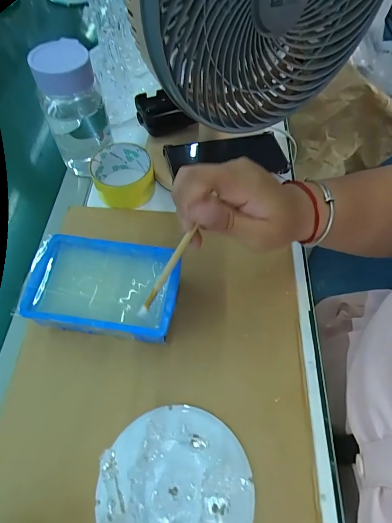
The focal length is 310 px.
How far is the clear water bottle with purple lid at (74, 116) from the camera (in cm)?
41.7
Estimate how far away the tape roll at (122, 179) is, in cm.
43.3
